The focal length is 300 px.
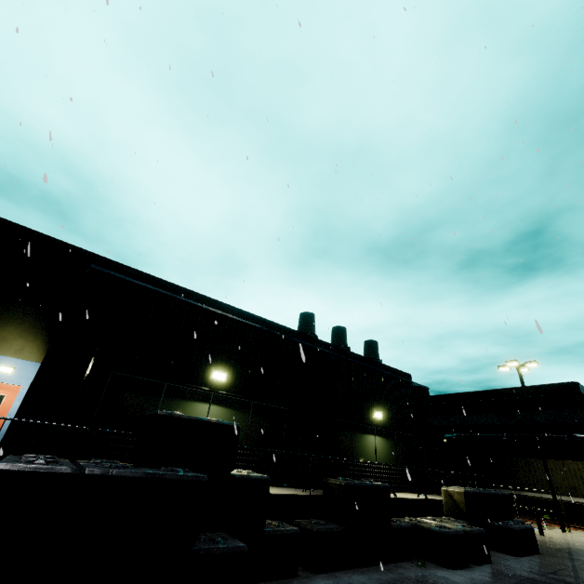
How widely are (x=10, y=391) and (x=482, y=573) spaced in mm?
17899

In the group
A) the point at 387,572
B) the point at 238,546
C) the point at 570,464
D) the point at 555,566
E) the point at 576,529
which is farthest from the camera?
the point at 570,464

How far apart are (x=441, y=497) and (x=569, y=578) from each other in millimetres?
4391

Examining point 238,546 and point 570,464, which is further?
point 570,464

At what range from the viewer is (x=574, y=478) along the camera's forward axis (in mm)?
22097

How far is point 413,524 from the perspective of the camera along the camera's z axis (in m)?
9.31

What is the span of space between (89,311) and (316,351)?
26.7 ft

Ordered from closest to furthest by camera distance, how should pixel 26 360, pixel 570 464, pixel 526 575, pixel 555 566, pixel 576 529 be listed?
pixel 526 575 → pixel 555 566 → pixel 26 360 → pixel 576 529 → pixel 570 464

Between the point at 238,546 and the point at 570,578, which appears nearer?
the point at 238,546

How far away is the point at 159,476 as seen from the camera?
478 cm

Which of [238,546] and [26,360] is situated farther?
[26,360]

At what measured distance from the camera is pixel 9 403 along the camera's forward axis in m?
12.4

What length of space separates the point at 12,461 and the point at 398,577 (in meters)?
8.41

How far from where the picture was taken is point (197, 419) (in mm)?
6364

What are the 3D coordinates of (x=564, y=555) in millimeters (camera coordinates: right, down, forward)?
(10360, 10075, 11224)

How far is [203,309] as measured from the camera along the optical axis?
33.4 feet

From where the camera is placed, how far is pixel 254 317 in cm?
2028

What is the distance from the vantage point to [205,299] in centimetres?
1853

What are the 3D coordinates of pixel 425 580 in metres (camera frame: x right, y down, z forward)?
(3.19, 6.92, 7.05)

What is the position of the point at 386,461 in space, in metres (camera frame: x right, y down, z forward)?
(4.23, 7.64, 13.25)

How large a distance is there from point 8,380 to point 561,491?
1403 inches

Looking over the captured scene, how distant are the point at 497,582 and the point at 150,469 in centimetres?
902

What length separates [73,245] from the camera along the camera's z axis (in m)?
15.1
